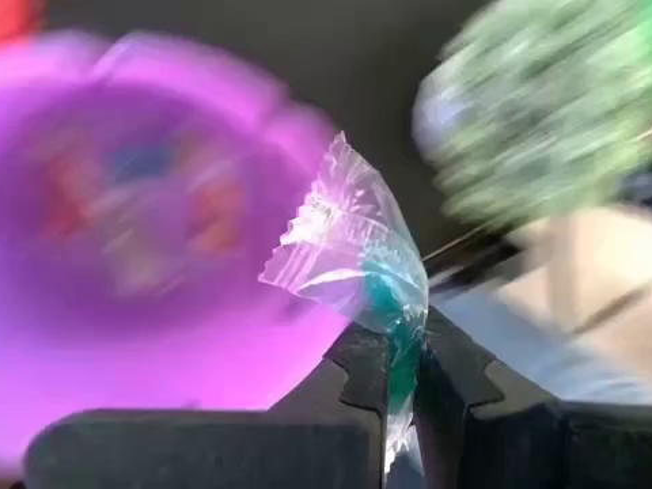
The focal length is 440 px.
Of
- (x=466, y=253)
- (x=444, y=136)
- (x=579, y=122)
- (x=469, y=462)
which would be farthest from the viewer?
(x=466, y=253)

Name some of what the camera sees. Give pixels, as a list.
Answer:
- clear-wrapped teal candy (353, 258)

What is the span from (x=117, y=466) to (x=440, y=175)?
35.7 centimetres

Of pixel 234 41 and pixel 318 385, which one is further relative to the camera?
pixel 234 41

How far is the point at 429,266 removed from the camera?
40.0 centimetres

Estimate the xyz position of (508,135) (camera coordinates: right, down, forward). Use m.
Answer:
(0.104, -0.062, 0.242)

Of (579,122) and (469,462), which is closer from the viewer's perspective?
(469,462)

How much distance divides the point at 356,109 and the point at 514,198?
12.9 centimetres

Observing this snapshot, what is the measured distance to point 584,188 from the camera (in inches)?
9.22

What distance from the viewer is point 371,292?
0.312 ft

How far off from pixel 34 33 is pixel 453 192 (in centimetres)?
30.3

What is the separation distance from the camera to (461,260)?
394 mm

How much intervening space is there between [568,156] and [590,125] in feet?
0.061

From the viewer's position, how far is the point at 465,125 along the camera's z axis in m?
0.255

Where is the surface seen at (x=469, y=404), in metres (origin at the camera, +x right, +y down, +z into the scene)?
(0.020, 0.022, 0.060)

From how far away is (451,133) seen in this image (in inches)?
10.39

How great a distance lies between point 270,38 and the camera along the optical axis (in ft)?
0.911

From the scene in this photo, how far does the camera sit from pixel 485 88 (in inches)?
9.50
